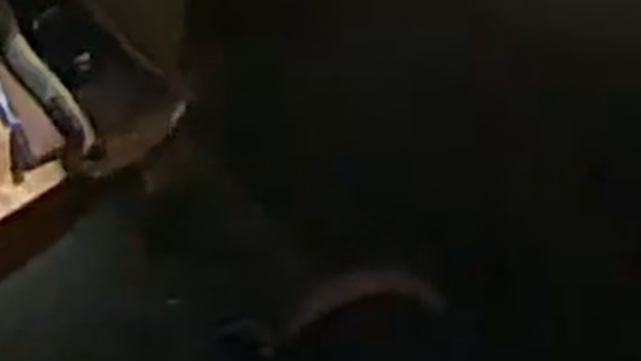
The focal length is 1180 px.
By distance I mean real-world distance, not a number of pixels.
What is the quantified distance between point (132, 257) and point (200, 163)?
0.109 meters

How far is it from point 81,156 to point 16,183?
0.161 feet

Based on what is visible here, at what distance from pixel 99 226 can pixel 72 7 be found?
0.317 meters

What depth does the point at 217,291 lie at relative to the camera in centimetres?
94.6

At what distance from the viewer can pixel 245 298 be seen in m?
0.934

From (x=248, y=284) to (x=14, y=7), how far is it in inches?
13.09

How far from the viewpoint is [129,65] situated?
680 millimetres

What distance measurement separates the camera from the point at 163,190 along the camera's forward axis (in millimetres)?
950

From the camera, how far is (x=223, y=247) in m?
0.935

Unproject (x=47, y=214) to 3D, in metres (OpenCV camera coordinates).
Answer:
(-0.228, 0.030, 0.968)

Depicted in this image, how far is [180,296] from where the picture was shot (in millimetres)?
962

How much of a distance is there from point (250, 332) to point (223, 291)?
0.039m

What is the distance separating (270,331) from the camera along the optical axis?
924mm

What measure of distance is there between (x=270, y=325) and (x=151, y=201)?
141 millimetres

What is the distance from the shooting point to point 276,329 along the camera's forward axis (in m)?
0.920

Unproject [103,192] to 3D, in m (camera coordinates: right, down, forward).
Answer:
(-0.179, 0.011, 0.962)

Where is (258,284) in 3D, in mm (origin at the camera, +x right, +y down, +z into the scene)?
(-48, 81, 923)

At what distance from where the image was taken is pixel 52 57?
673 millimetres
